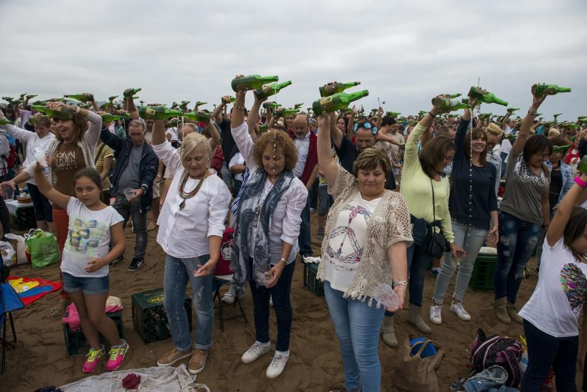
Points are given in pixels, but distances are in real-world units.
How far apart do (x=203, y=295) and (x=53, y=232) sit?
438cm

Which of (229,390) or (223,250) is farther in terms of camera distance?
(223,250)

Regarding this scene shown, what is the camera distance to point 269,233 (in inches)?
107

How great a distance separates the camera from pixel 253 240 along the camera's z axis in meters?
2.75

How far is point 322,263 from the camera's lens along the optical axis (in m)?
2.47

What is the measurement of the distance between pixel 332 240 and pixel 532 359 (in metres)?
1.65

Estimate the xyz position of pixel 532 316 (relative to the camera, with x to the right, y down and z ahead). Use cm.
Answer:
(162, 82, 232)

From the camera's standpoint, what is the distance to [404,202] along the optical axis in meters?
2.27

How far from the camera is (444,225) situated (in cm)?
341

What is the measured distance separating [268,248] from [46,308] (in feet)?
10.8

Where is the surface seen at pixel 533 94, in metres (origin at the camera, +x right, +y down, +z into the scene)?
(2.41, -1.02, 3.41)

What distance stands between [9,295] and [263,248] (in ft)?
8.17

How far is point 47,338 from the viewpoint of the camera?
141 inches

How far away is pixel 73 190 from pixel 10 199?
5348 mm

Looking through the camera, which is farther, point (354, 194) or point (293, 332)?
point (293, 332)

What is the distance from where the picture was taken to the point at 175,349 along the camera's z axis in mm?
3244

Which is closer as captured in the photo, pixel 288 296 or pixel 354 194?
pixel 354 194

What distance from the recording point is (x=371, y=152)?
7.47 ft

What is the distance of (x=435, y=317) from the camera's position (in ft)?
13.1

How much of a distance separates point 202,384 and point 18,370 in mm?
1739

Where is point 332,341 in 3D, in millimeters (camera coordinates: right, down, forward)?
(416, 1543, 3621)

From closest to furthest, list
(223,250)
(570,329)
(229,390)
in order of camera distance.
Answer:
(570,329)
(229,390)
(223,250)

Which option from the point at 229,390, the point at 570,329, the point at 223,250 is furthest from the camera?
the point at 223,250
